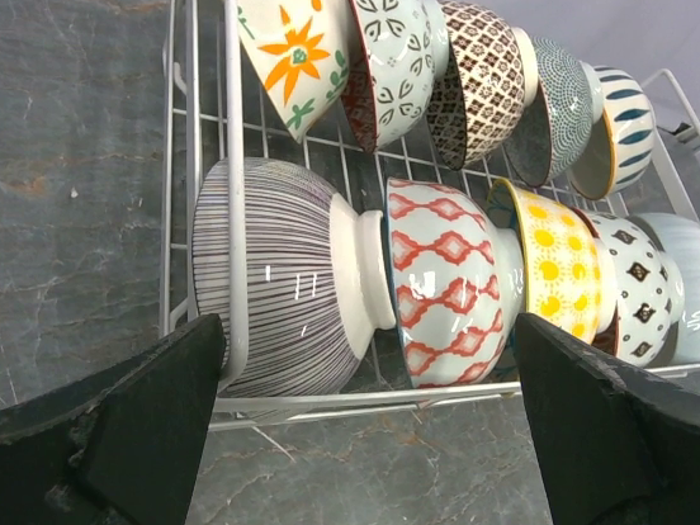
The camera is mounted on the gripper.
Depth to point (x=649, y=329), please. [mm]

256

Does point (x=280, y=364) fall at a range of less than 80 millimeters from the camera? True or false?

False

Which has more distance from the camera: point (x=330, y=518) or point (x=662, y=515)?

point (x=330, y=518)

